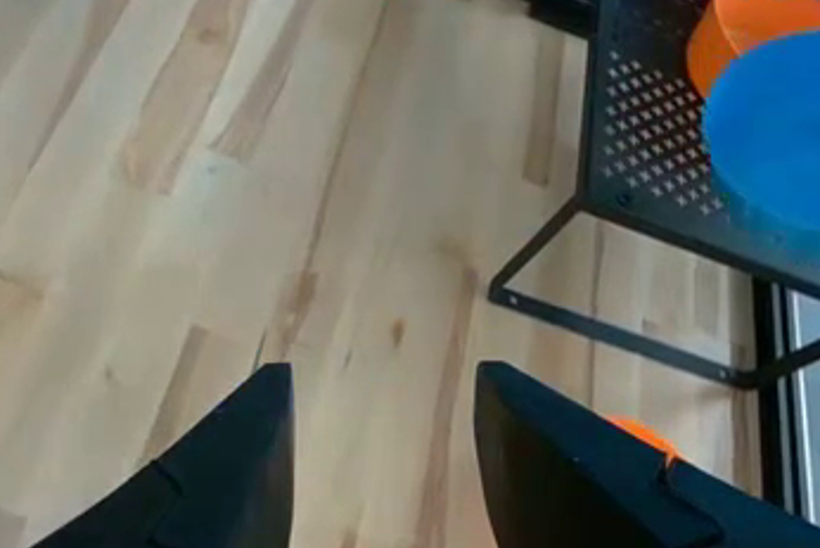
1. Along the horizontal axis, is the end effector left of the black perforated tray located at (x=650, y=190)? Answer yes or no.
yes
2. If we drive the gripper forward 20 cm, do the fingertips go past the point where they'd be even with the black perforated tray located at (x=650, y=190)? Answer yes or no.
no
